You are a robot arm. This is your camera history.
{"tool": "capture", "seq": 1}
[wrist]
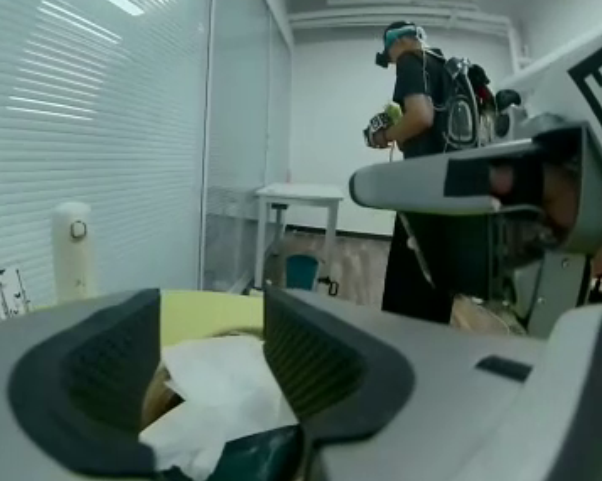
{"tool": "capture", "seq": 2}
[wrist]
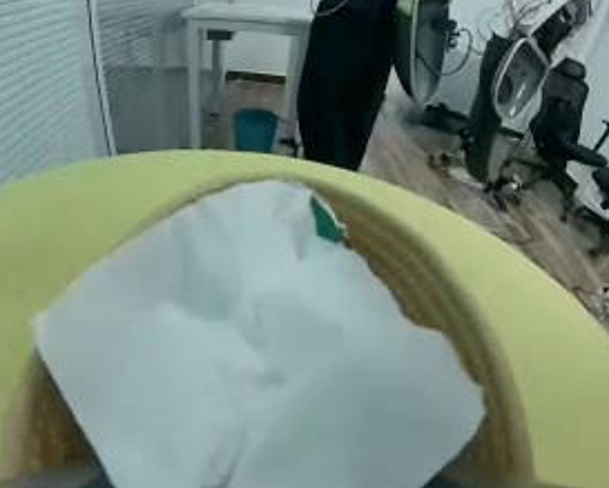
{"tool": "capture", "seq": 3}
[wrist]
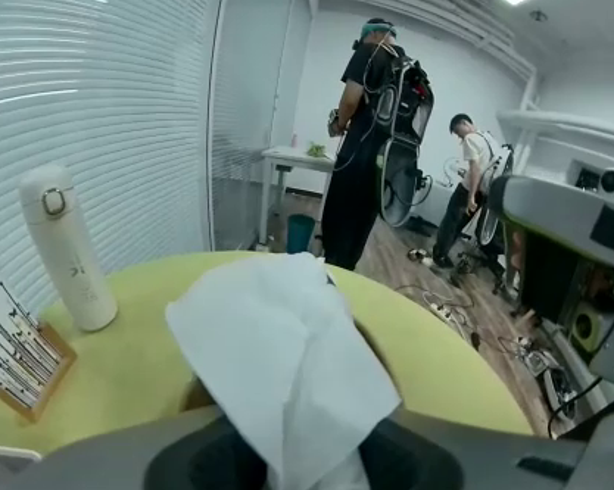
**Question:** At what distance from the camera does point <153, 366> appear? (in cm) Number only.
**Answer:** 20

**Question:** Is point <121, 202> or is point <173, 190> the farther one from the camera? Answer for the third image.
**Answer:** point <173, 190>

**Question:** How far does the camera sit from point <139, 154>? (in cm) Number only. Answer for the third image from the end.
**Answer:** 57

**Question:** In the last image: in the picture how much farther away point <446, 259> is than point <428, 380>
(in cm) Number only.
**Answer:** 182

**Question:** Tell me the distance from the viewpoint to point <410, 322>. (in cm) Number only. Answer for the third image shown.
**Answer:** 33

